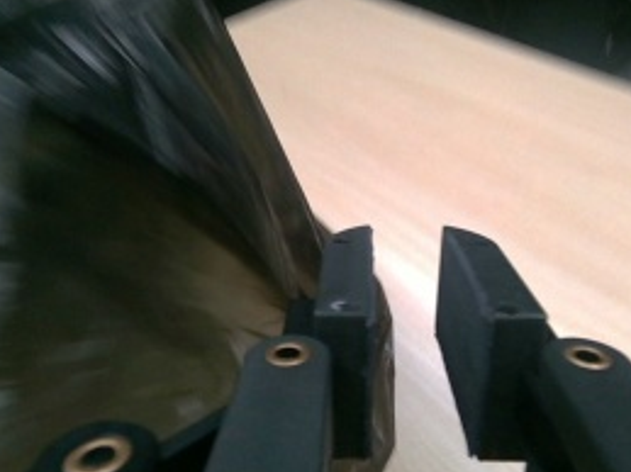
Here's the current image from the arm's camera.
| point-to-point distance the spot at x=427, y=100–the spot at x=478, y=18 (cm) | 124.0 |
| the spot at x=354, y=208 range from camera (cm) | 34.8 |
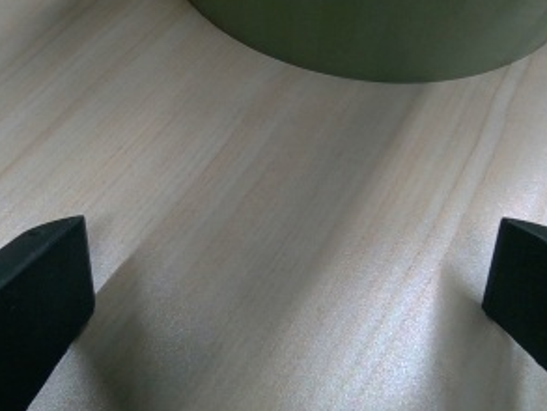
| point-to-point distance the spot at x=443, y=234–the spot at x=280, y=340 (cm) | 5.2 |
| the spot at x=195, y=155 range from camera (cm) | 11.7 |
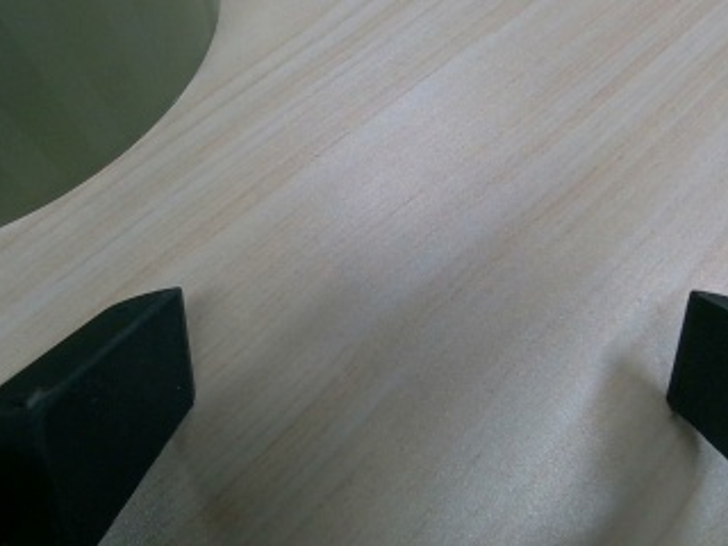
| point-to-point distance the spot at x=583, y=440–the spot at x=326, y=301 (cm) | 5.8 |
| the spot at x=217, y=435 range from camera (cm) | 9.6 |
